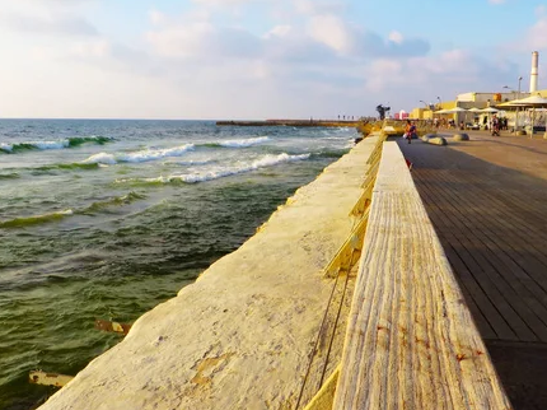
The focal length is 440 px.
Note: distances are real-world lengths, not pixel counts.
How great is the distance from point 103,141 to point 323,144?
27.2 metres

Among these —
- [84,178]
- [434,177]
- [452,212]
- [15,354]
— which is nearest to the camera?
[15,354]

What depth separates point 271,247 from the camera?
6.39 m

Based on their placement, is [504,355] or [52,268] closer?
[504,355]

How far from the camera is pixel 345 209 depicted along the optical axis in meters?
8.72

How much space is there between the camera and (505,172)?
1177cm

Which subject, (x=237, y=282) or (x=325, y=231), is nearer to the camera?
(x=237, y=282)

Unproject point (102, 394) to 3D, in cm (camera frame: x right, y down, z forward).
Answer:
(-118, 130, 310)

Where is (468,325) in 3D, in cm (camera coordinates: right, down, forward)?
(76, 47, 167)

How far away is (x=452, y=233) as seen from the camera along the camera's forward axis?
19.1 feet

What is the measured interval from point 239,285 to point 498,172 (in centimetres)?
968

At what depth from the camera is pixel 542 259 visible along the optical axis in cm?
478

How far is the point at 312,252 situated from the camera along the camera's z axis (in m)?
5.97

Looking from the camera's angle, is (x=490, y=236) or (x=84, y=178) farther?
(x=84, y=178)

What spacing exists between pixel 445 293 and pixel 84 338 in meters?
4.65

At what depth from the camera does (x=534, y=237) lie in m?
5.58

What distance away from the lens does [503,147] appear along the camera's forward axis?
20.2 meters

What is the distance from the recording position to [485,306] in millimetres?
3635

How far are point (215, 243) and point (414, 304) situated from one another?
7.66 m

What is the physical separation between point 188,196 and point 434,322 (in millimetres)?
13778

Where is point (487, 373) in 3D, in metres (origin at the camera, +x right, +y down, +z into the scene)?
(0.67, 0.53, 1.35)

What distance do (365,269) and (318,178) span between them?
1134 cm

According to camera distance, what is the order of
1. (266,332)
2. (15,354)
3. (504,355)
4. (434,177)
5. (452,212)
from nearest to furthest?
(504,355) < (266,332) < (15,354) < (452,212) < (434,177)
